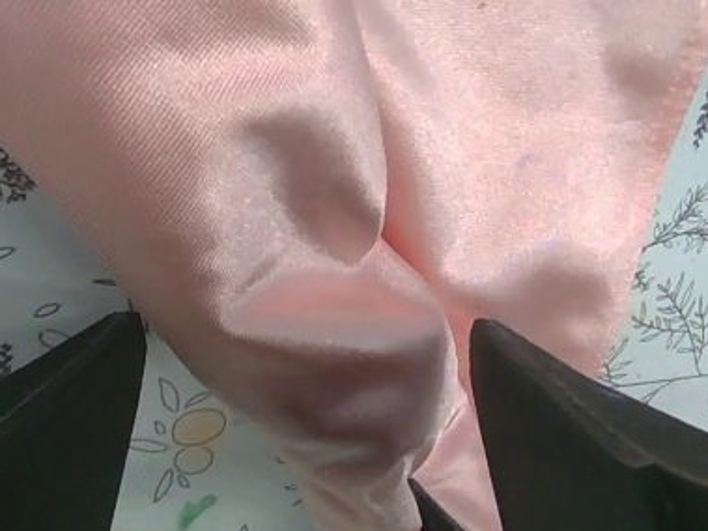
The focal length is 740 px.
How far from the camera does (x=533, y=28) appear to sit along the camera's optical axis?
6.18 inches

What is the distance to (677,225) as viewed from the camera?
0.212 metres

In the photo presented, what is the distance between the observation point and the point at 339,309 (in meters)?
0.139

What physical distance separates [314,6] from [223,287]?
1.94 inches

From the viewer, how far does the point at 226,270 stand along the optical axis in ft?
0.414

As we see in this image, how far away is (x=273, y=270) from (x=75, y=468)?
0.047 m

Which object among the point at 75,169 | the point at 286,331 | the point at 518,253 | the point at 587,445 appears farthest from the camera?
the point at 518,253

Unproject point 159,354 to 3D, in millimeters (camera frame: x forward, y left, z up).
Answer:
(157, 42, -19)

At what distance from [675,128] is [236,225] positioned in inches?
4.86

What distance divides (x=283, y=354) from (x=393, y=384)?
25 mm

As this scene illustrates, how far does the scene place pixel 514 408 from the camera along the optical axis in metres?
0.121

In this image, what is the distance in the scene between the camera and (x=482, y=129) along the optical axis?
163mm

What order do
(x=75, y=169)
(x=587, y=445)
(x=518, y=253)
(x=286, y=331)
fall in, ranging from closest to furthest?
(x=587, y=445) → (x=75, y=169) → (x=286, y=331) → (x=518, y=253)

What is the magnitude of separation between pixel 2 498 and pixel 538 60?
0.134m

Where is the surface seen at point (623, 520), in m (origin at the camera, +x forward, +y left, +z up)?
(0.080, -0.029, -0.027)

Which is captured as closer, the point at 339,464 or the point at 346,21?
the point at 346,21

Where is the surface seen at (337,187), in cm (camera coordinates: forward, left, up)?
(13.2, 0.3, 1.4)

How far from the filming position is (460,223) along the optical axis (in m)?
0.165

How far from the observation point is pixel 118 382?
133 mm

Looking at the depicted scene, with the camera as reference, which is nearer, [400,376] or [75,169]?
[75,169]

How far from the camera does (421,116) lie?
0.151m

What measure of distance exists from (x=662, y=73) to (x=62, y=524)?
0.160 m
